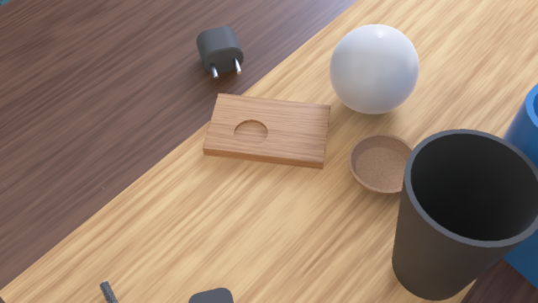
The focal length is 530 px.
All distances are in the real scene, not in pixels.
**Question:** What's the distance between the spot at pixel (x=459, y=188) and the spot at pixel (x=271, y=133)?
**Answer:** 14.3 cm

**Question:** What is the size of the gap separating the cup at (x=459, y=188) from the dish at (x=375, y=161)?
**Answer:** 2.5 cm

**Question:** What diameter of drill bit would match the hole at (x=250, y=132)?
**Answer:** 2.5 cm

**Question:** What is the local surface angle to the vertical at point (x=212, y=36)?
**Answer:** 88 degrees

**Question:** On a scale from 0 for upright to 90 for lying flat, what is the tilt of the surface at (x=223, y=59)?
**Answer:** 0 degrees

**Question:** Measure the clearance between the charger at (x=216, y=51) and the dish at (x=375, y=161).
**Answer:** 11.1 cm

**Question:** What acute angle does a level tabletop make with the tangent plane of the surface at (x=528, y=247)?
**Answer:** 90 degrees

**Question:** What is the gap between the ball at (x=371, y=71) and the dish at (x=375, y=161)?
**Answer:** 1.5 cm

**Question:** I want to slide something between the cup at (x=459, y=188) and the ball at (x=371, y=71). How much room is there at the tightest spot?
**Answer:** 8.2 cm

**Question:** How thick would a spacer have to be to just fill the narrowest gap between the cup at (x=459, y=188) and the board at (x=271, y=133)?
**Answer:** 7.3 cm

